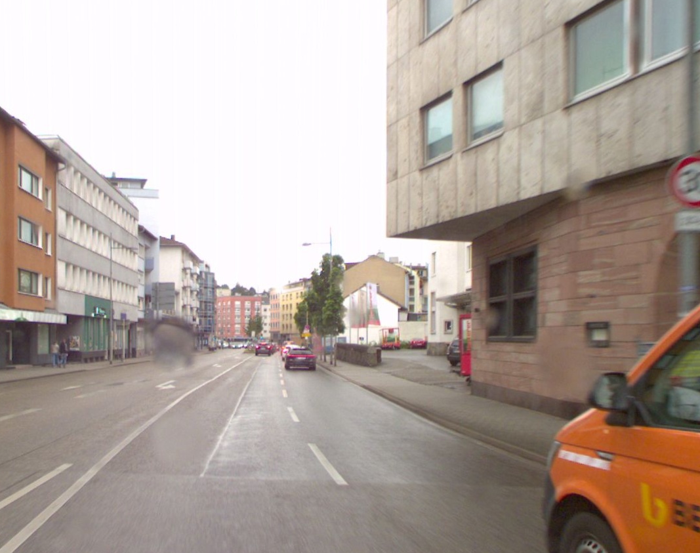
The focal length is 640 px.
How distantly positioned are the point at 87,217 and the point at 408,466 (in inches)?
1636

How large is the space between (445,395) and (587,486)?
15.9 m

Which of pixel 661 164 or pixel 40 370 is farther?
pixel 40 370

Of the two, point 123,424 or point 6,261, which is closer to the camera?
point 123,424

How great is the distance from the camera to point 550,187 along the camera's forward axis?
14060mm

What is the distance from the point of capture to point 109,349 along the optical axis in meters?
50.9

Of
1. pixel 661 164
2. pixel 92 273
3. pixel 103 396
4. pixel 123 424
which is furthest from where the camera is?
pixel 92 273

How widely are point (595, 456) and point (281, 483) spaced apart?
4102 millimetres

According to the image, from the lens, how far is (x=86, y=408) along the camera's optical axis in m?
13.8

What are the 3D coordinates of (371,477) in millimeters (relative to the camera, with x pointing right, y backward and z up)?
(217, -7786, -2412)

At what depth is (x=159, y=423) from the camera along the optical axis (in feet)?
38.7

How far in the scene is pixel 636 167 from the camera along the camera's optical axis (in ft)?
41.0

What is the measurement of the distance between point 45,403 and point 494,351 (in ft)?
39.1

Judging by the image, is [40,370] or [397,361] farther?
[397,361]

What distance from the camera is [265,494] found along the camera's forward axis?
21.5 ft

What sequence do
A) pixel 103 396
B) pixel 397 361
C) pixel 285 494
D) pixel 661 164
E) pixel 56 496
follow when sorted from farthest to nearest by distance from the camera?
1. pixel 397 361
2. pixel 103 396
3. pixel 661 164
4. pixel 285 494
5. pixel 56 496

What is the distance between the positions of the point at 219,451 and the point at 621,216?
27.8 ft

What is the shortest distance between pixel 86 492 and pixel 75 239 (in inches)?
1580

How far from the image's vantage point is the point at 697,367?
10.7ft

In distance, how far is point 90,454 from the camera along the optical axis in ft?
26.7

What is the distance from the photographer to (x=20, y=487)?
6.10 meters

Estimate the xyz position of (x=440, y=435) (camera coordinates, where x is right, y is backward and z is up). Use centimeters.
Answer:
(153, -1197, -286)

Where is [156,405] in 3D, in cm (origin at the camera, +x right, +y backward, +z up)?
(-474, -1477, -309)
